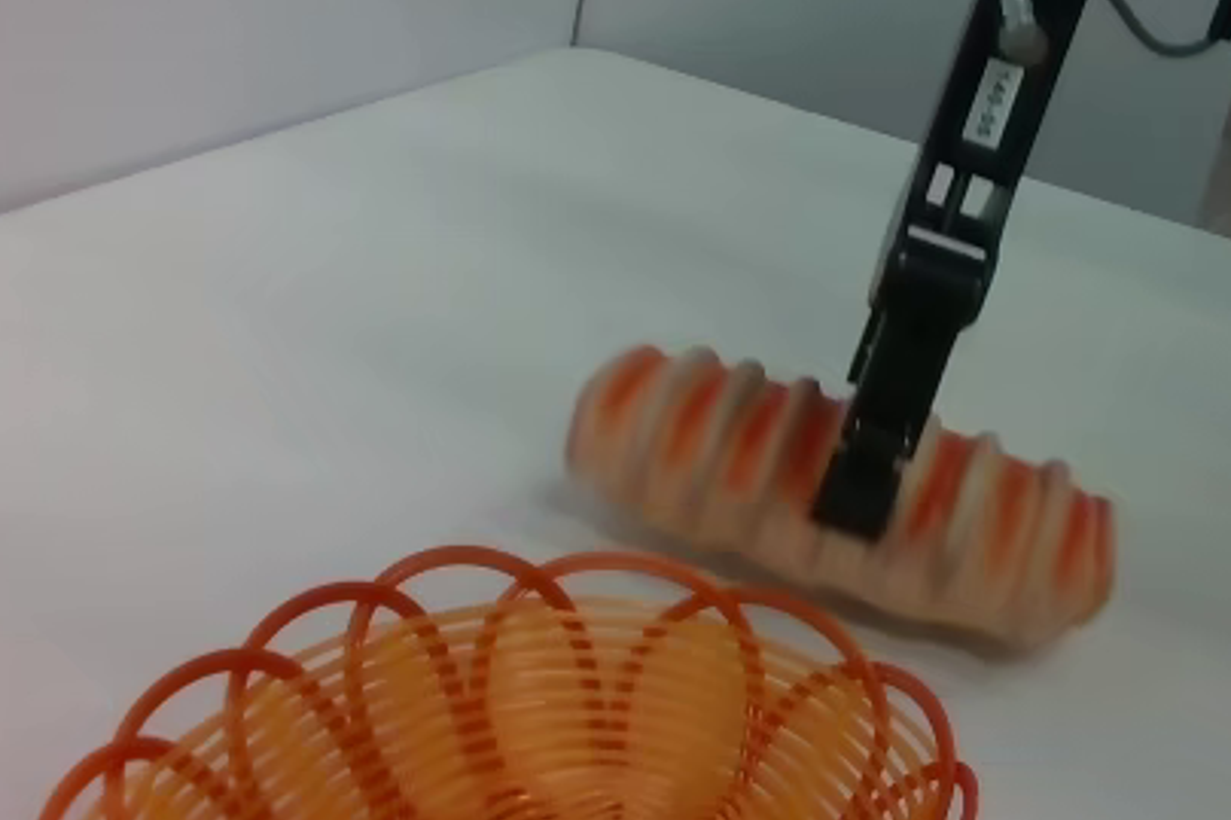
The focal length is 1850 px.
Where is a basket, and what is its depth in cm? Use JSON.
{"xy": [549, 784], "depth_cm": 34.9}
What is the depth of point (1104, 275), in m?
0.72
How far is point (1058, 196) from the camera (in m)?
0.81
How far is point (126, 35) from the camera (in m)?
0.60
